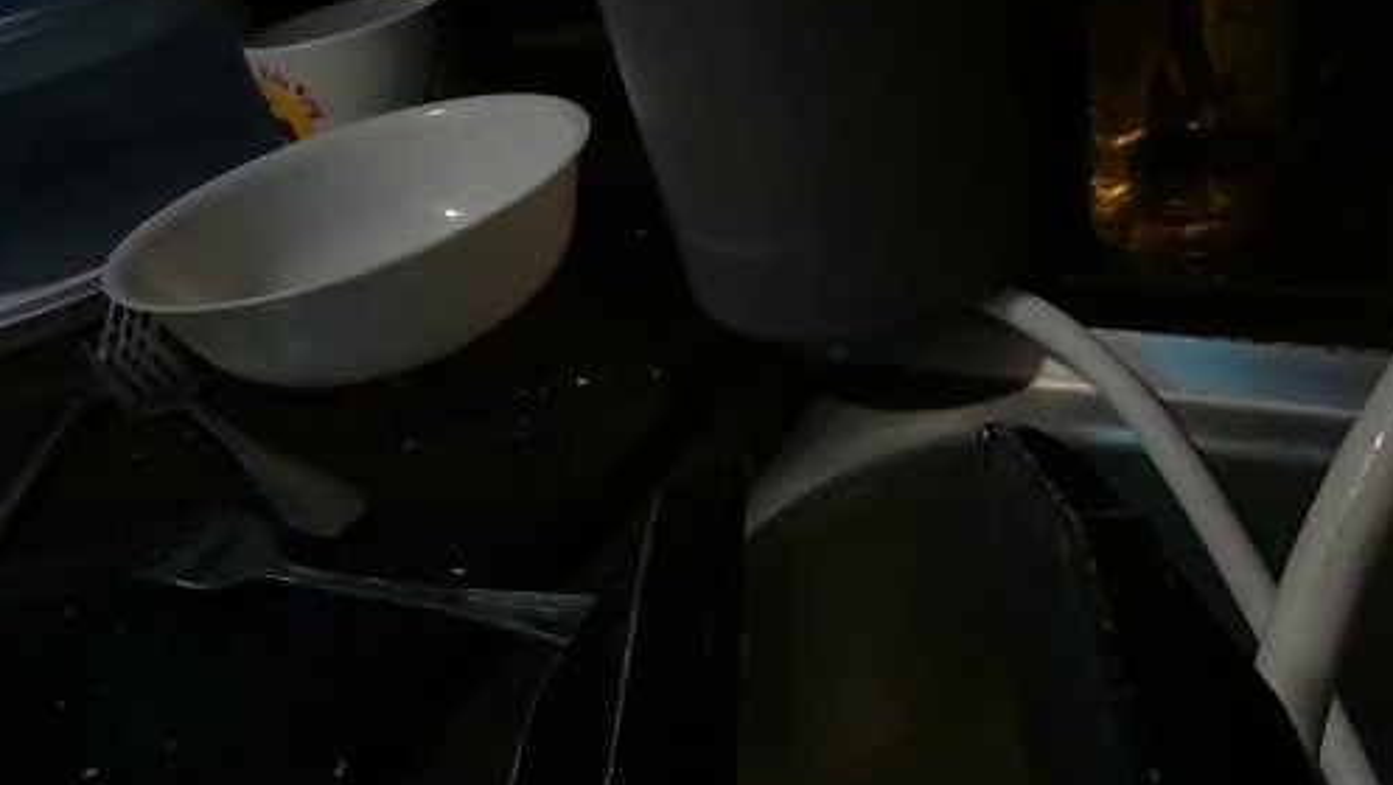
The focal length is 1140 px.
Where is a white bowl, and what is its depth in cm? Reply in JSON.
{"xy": [312, 236], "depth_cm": 41.1}
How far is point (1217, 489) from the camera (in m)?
0.29
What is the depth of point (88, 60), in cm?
43.1
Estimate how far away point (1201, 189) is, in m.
0.31
